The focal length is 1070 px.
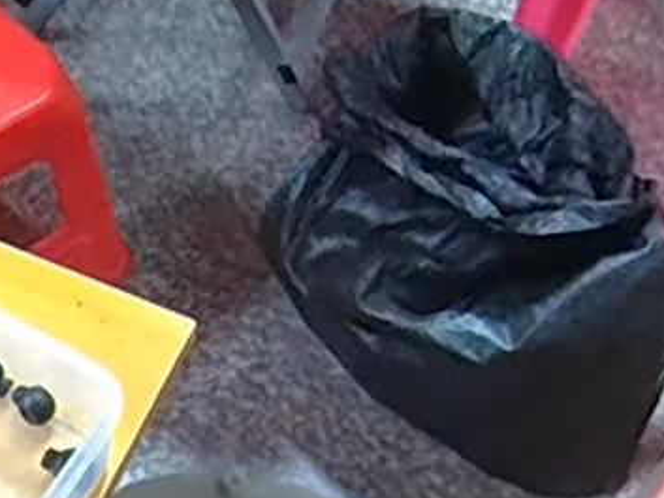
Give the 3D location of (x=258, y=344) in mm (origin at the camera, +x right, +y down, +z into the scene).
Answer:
(-73, 95, 1058)

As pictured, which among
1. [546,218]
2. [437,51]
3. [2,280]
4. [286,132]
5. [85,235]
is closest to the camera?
[2,280]

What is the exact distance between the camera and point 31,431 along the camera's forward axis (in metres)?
0.435

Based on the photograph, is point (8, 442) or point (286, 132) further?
point (286, 132)

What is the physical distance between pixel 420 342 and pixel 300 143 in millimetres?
379

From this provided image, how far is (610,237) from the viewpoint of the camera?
87.9 centimetres

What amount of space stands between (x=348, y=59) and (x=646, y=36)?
56.2cm

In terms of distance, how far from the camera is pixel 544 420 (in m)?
0.918

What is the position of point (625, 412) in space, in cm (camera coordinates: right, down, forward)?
(24.0, 13.4, 91.1)

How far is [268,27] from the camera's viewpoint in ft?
3.851

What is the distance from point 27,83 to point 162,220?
288 mm

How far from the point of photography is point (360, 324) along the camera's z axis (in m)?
0.950

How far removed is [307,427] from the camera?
1.008 m

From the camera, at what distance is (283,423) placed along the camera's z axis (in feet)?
3.304

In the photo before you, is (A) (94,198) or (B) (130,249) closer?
(A) (94,198)

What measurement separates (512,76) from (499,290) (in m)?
0.240

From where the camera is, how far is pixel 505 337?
88.6 centimetres

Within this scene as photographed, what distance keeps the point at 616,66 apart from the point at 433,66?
13.79 inches

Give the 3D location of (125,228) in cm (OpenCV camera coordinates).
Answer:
(-22.1, -2.2, 112.8)

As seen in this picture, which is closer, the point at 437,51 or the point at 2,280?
the point at 2,280

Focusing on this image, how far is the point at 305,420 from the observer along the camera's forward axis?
101.3 cm

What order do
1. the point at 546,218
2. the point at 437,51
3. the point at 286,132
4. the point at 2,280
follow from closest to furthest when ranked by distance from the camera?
the point at 2,280 < the point at 546,218 < the point at 437,51 < the point at 286,132

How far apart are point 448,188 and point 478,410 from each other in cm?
19.4
